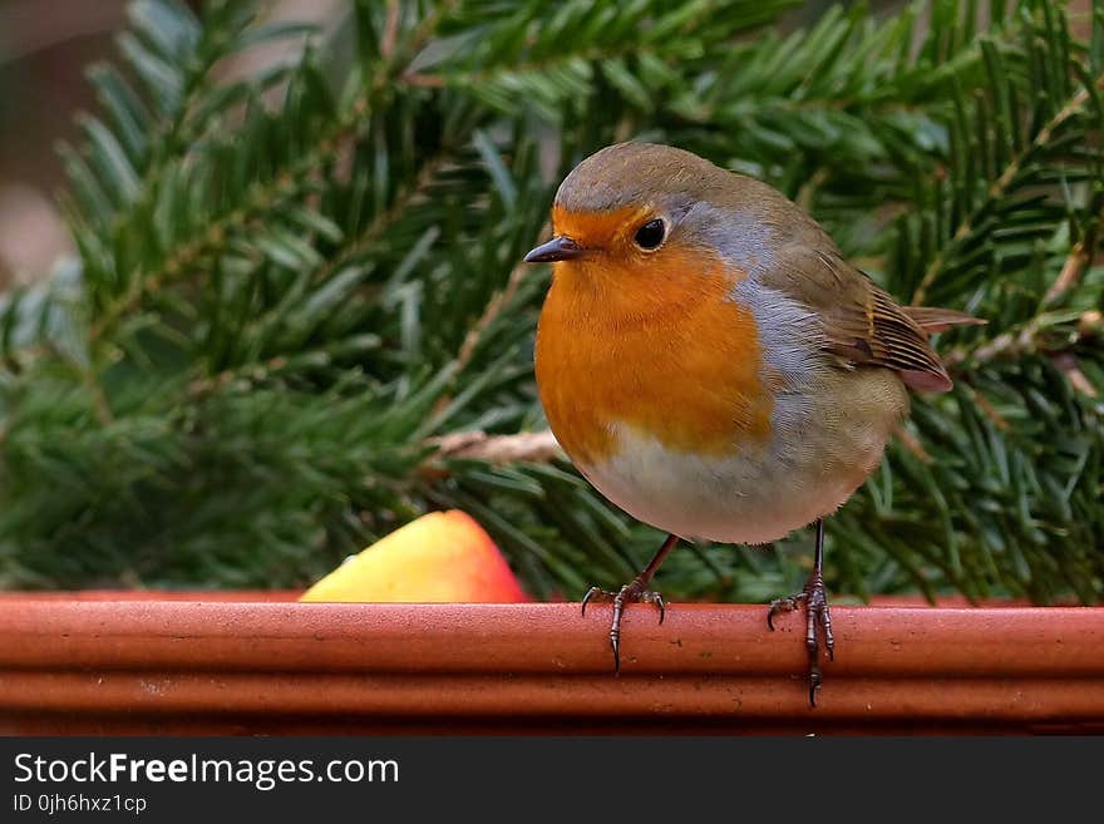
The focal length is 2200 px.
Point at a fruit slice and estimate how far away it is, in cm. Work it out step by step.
Position in the image: (425, 567)
Endpoints: (302, 595), (503, 559)
Apparent size = sqrt((503 - 302)^2 + (595 - 559)^2) = 204 px
Real size ≈ 4.0 cm
Distance = focal length * real size / apparent size = 2200 * 4.0 / 204 = 43.1 cm
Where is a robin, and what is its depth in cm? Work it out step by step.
Position in the image: (716, 361)
Endpoints: (604, 151), (833, 651)
Apparent size = sqrt((833 - 604)^2 + (651 - 151)^2) = 550 px
Real size ≈ 11.8 cm
Distance = focal length * real size / apparent size = 2200 * 11.8 / 550 = 47.2 cm
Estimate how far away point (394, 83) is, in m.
0.533
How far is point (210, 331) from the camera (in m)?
0.512
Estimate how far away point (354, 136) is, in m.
0.542
